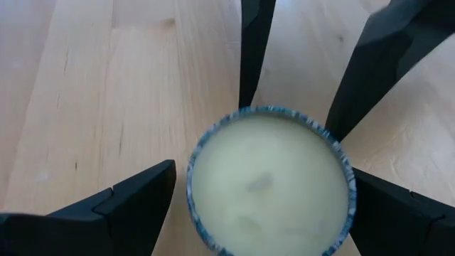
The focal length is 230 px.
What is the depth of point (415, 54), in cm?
8.6
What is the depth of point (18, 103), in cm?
14.1
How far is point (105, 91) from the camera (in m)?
0.14
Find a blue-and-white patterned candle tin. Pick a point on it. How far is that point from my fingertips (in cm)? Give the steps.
Where the fingertips would meet: at (251, 170), depth ~ 11.0 cm
Blue-and-white patterned candle tin: at (258, 162), depth ~ 8.3 cm
Forward = object depth - fingertip depth = 8.3 - 11.0 = -2.7 cm
Right of the fingertips ~ 0.0 cm
Down from the fingertips ~ -0.8 cm
Total distance = sqrt(forward**2 + right**2 + down**2) = sqrt((-2.7)**2 + 0.0**2 + (-0.8)**2) = 2.8 cm
